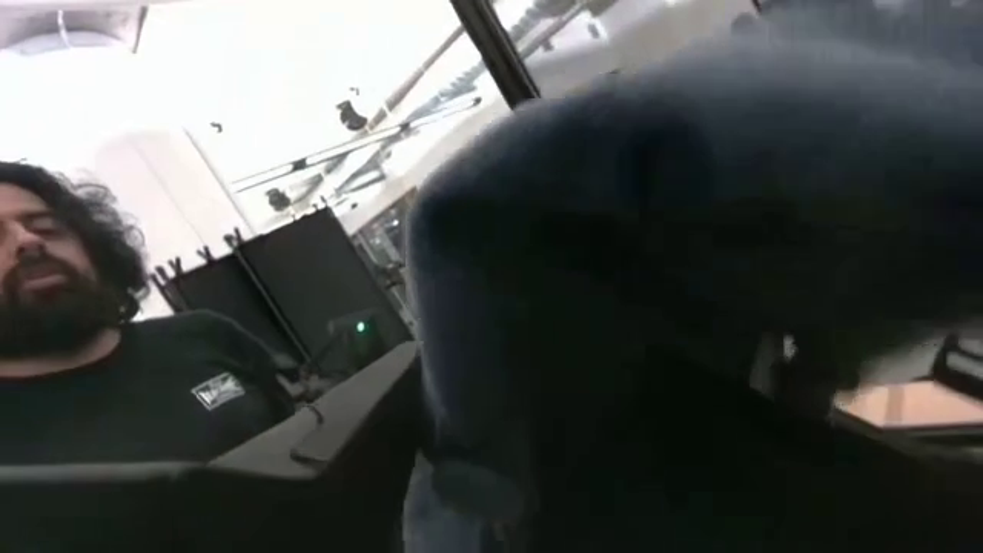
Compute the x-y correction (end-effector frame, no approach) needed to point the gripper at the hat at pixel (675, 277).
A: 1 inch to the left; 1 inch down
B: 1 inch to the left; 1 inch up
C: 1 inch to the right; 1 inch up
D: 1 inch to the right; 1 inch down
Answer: C
